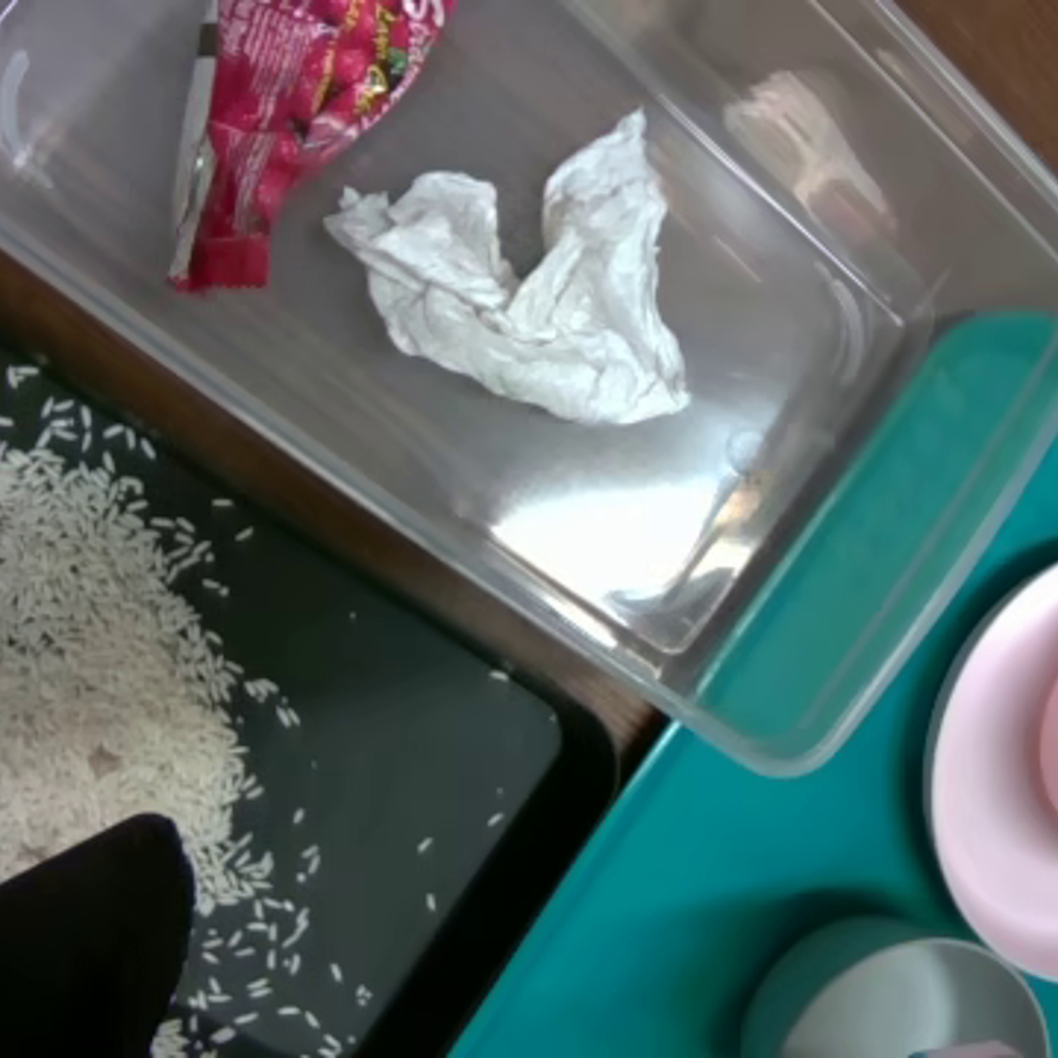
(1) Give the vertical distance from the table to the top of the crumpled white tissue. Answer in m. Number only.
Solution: 0.040
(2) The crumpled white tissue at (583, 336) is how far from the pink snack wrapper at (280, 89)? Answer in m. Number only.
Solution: 0.111
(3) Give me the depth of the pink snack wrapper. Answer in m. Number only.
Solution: 0.272
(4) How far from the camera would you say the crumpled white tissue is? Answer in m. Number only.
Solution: 0.301
